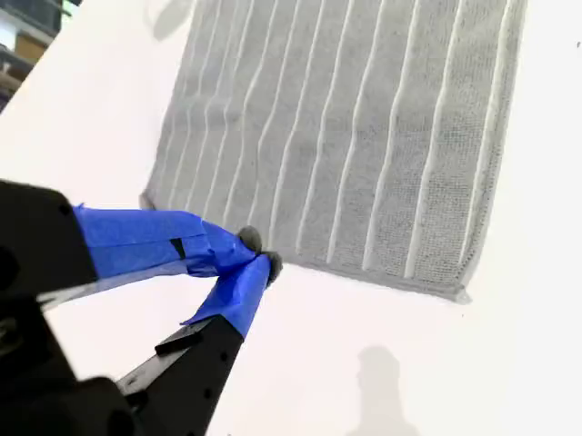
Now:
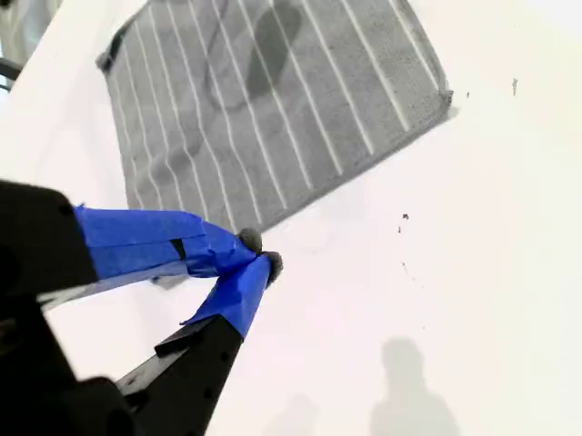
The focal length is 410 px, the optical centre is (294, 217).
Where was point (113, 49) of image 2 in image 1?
out of view
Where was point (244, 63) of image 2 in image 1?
out of view
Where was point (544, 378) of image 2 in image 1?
out of view
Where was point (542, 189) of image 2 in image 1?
out of view
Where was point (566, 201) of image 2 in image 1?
out of view
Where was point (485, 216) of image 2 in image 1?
[563, 178]
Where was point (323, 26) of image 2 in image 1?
out of view
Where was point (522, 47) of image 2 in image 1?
out of view
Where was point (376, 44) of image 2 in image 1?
out of view
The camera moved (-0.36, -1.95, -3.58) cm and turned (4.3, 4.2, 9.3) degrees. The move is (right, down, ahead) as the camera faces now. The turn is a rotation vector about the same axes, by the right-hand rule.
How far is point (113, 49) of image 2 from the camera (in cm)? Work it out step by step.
Same point in image 1: out of view, so can't triangulate
Depth by eye ≈ 47.8 cm
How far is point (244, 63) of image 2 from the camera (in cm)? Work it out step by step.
Same point in image 1: out of view, so can't triangulate
Depth by eye ≈ 33.1 cm
